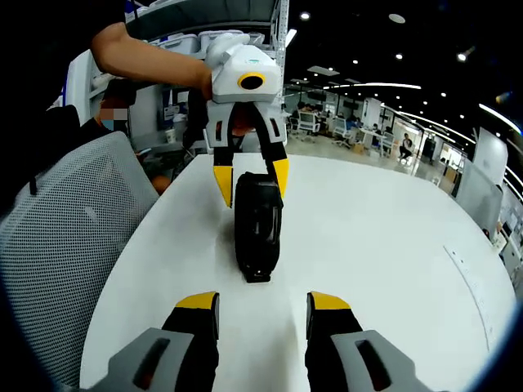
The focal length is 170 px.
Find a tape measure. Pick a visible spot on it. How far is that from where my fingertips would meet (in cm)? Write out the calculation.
Where the fingertips would meet: at (270, 286), depth ~ 12.5 cm
Tape measure: at (259, 224), depth ~ 15.8 cm
Ahead = object depth - fingertip depth = 15.8 - 12.5 = 3.3 cm
Right of the fingertips ~ -0.9 cm
Down from the fingertips ~ -4.6 cm
Distance = sqrt(ahead**2 + right**2 + down**2) = sqrt(3.3**2 + (-0.9)**2 + (-4.6)**2) = 5.7 cm
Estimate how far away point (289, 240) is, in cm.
22.1
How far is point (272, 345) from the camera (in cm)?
11.1
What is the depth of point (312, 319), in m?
0.073
